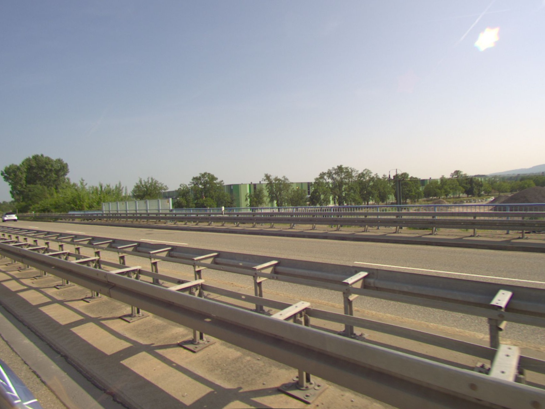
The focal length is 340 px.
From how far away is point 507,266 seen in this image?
7.81 metres

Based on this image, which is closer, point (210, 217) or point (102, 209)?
point (210, 217)

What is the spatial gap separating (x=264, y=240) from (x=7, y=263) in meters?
8.84

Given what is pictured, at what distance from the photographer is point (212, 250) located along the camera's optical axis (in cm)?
1224

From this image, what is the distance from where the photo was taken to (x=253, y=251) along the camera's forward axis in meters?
11.7

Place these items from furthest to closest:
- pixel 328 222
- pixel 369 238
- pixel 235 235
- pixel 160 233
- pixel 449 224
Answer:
1. pixel 160 233
2. pixel 235 235
3. pixel 328 222
4. pixel 369 238
5. pixel 449 224

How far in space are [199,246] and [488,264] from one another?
969 centimetres

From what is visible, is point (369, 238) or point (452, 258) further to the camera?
point (369, 238)

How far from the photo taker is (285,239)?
48.8 feet

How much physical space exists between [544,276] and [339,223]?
8.30 m

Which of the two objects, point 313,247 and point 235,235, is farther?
point 235,235

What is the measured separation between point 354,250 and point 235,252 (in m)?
3.93

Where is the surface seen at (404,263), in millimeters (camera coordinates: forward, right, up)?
(8584, 3338, -1444)

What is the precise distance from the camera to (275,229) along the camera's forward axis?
17381 millimetres

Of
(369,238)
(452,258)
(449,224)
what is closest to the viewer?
(452,258)

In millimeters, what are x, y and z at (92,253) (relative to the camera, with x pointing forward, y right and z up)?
(12266, -6488, -1713)

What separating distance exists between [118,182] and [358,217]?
2409 inches

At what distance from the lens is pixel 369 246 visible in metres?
11.8

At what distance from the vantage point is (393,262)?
8785 mm

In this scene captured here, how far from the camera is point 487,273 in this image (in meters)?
7.23

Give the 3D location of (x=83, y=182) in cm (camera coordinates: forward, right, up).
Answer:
(6280, -3502, 401)

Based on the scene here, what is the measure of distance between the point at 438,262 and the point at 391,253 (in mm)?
1735

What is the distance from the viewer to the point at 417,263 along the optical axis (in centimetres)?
844
